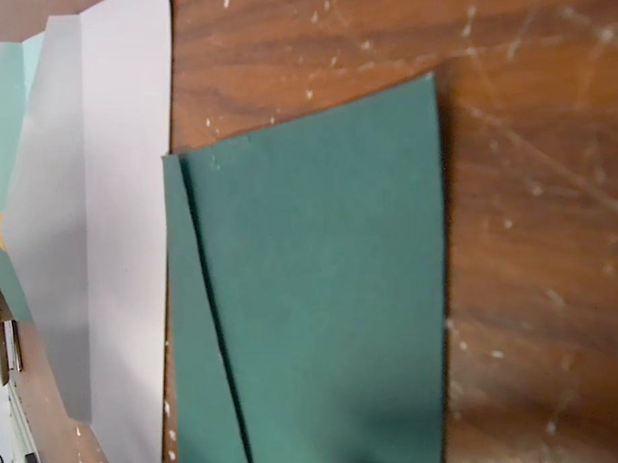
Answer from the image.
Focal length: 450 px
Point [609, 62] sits 3 inches from the camera.
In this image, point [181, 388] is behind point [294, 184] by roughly 2 inches.
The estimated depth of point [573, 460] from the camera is 3 inches.
